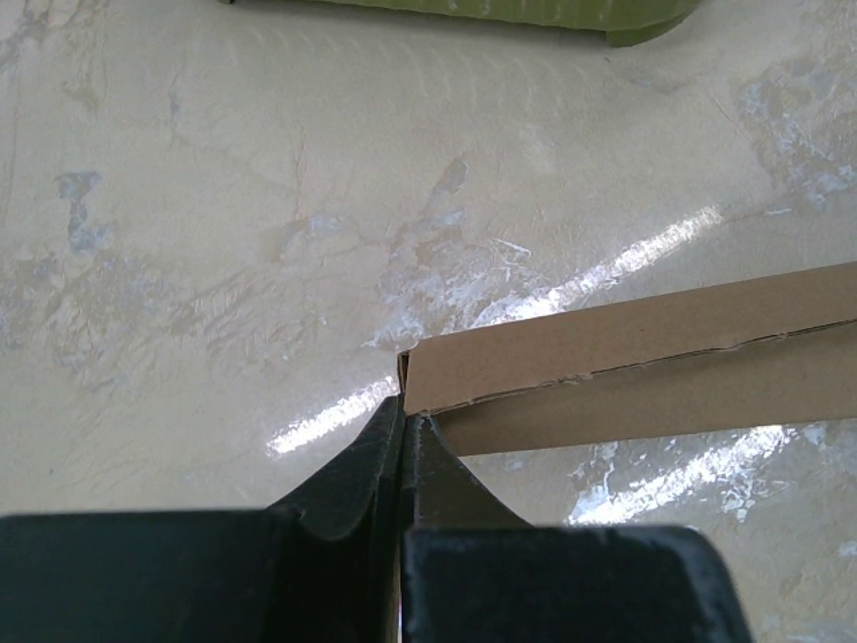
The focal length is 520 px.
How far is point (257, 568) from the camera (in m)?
0.033
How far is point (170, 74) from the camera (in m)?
0.333
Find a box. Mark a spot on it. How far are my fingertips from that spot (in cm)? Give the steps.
Where the fingertips would meet: pixel (408, 412), depth ~ 14.8 cm
Box: pixel (759, 351), depth ~ 14.7 cm
Forward = object depth - fingertip depth = 14.7 - 14.8 = -0.1 cm
Right of the fingertips ~ 10.0 cm
Down from the fingertips ~ -1.7 cm
Straight-line distance = sqrt(forward**2 + right**2 + down**2) = sqrt((-0.1)**2 + 10.0**2 + (-1.7)**2) = 10.1 cm
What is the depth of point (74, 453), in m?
0.313
